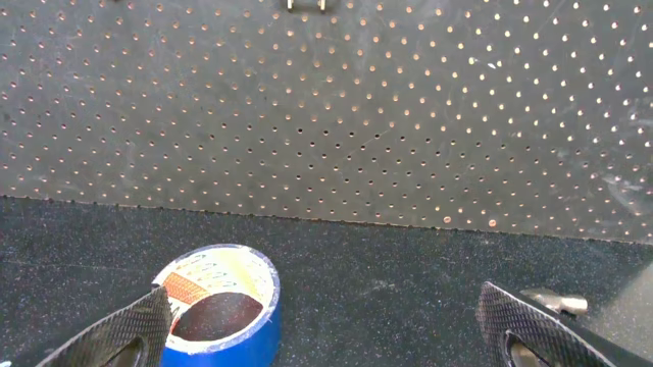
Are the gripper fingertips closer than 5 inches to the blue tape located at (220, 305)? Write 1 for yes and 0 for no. 0
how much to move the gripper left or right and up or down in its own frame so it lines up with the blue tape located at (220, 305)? left by 3.5 inches, then down by 5.6 inches
